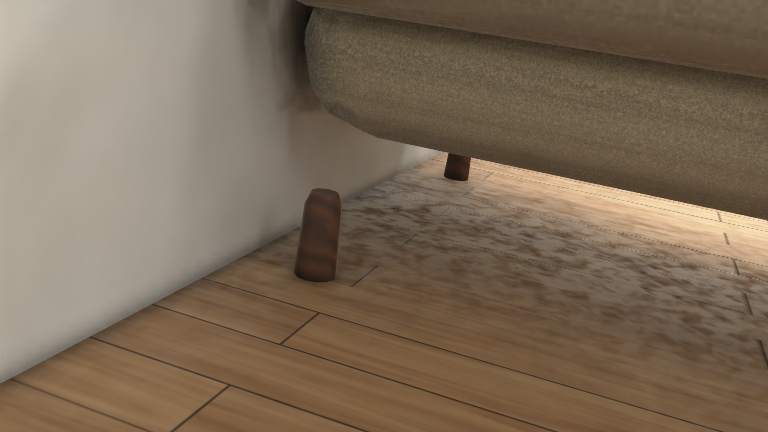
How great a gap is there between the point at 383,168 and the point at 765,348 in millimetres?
954

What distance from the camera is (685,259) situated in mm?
1581

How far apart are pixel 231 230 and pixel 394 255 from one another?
12.44 inches

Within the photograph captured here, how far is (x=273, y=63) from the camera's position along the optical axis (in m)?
1.175

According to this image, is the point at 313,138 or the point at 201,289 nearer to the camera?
the point at 201,289

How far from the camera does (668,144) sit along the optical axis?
0.954 metres

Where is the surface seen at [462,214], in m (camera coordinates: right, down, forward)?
(0.179, -0.003, 1.669)

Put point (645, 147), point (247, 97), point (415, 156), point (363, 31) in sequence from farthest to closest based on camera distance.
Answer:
point (415, 156)
point (247, 97)
point (363, 31)
point (645, 147)

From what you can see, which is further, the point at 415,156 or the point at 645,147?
the point at 415,156

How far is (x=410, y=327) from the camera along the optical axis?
3.464 feet

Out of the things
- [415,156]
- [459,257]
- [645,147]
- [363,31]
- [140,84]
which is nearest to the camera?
[140,84]

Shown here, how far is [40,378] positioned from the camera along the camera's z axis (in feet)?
2.617

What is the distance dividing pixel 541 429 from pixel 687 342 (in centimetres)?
42.6

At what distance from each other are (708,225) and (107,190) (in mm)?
1566

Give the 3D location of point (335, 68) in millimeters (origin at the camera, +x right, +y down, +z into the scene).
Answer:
(-73, -221, 1098)

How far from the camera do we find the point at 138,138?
35.42 inches

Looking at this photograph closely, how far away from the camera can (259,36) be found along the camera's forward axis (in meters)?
1.114

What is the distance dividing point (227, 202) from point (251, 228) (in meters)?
0.106

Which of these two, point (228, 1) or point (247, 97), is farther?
point (247, 97)

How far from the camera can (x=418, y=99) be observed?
1058 millimetres

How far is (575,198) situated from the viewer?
6.507 ft

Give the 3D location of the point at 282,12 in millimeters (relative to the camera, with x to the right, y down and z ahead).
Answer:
(-161, -323, 1164)

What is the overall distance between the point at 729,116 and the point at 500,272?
1.727 ft
